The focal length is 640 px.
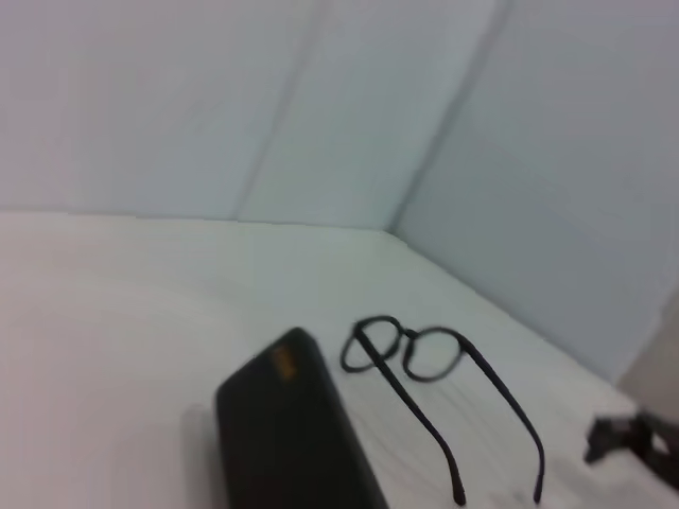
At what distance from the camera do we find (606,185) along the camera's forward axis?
34.45 inches

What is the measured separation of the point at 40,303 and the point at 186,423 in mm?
122

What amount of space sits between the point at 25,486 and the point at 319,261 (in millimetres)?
482

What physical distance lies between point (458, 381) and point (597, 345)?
356 mm

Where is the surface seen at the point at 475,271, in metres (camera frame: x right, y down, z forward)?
(0.216, 0.021, 0.972)

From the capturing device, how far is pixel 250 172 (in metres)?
0.68

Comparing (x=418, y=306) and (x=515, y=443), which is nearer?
(x=515, y=443)

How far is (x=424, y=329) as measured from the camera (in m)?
0.70

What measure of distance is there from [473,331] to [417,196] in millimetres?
293

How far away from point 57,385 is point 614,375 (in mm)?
773

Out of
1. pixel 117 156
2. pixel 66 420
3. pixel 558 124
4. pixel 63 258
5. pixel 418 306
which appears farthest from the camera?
pixel 558 124

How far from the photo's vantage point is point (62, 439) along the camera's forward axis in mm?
314

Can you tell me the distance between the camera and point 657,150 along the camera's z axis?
84.2cm

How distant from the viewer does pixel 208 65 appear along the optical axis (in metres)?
0.56

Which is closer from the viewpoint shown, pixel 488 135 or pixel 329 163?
pixel 329 163

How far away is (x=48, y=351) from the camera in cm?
36.6

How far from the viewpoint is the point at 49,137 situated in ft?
1.58

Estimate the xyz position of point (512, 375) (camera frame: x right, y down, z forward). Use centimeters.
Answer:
(20.1, 13.2, 72.2)

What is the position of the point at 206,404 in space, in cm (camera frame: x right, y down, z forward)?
(-7.7, 9.0, 39.6)

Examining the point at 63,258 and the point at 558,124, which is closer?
the point at 63,258

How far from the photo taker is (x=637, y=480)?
2.086ft

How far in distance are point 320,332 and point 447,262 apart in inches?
18.47

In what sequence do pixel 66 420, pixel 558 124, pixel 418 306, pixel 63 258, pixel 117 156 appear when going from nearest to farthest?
pixel 66 420, pixel 63 258, pixel 117 156, pixel 418 306, pixel 558 124
